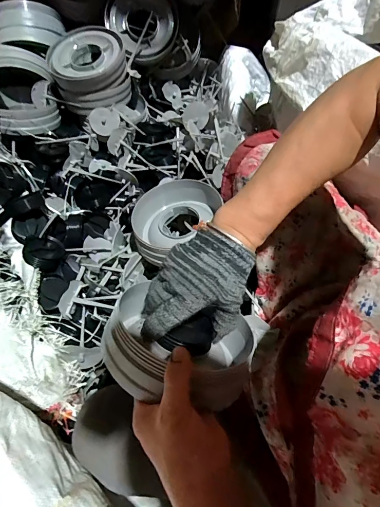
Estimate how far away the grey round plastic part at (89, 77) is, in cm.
72.0
